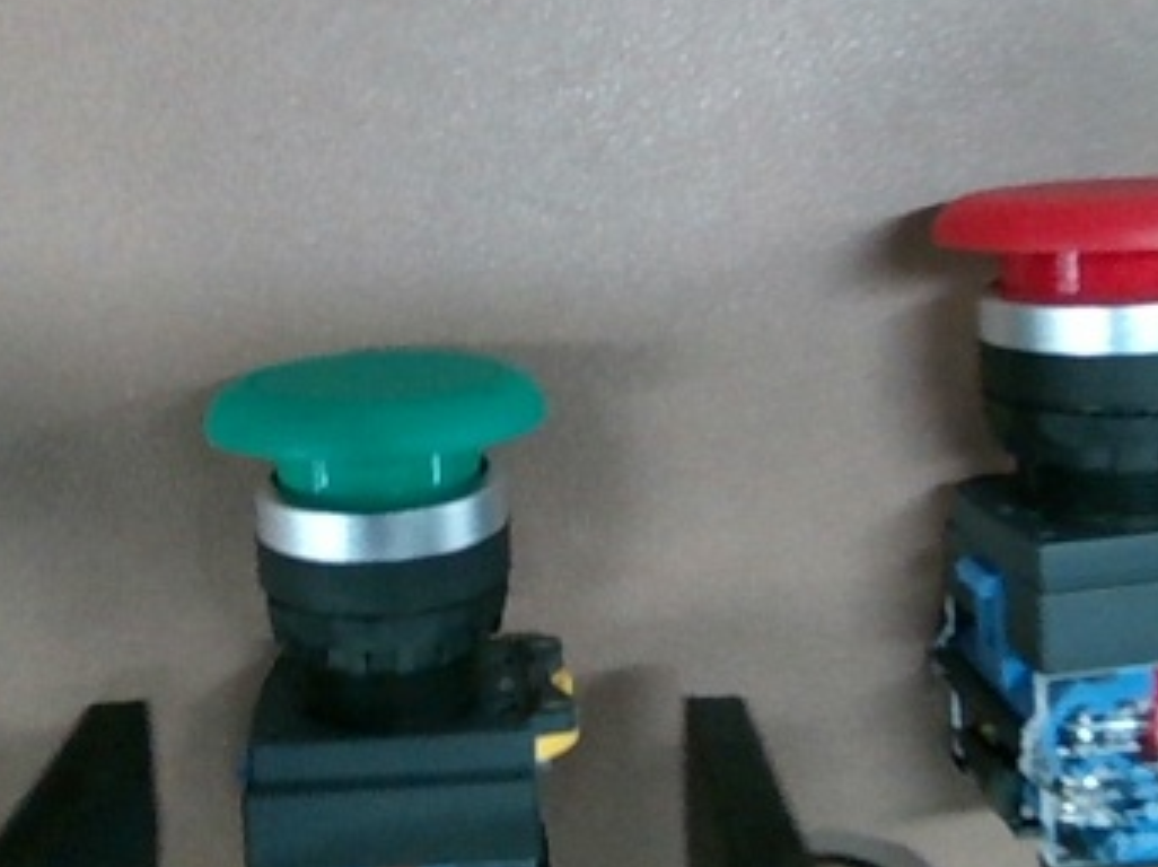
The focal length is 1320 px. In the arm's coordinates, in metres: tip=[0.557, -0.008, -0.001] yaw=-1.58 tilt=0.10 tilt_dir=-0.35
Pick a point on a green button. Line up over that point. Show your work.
Green button: pixel (384, 614)
Going straight down, the gripper lands at: (415, 753)
Gap right in the image ≈ -0.002 m
Gap up in the image ≈ 0.023 m
Image right, in the arm's axes = (cos(yaw), sin(yaw)) = (cos(-1.58), sin(-1.58)) = (-0.009, -1.000)
Image up, in the arm's axes = (-sin(yaw), cos(yaw)) = (1.000, -0.009)
Move = gap right * image right + gap up * image up = -0.002 * (-0.009, -1.000) + 0.023 * (1.000, -0.009) = (0.023, 0.002) m
New position = tip + move = (0.557, -0.008) + (0.023, 0.002) = (0.580, -0.006) m
Length of the move = sqrt(0.023^2 + 0.002^2) = 0.023 m
Lined up before moving (within 0.02 m)? 0.023 >= 0.02, so no
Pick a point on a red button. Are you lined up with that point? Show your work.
Red button: pixel (1122, 526)
Going straight down, the gripper lands at: (415, 753)
Gap right in the image ≈ 0.080 m
Gap up in the image ≈ 0.031 m
Image right, in the arm's axes = (cos(yaw), sin(yaw)) = (cos(-1.58), sin(-1.58)) = (-0.009, -1.000)
Image up, in the arm's axes = (-sin(yaw), cos(yaw)) = (1.000, -0.009)
Move = gap right * image right + gap up * image up = 0.080 * (-0.009, -1.000) + 0.031 * (1.000, -0.009) = (0.030, -0.080) m
New position = tip + move = (0.557, -0.008) + (0.030, -0.080) = (0.587, -0.088) m
Length of the move = sqrt(0.030^2 + (-0.080)^2) = 0.085 m
Lined up (within 0.02 m)? 0.085 >= 0.02, so no
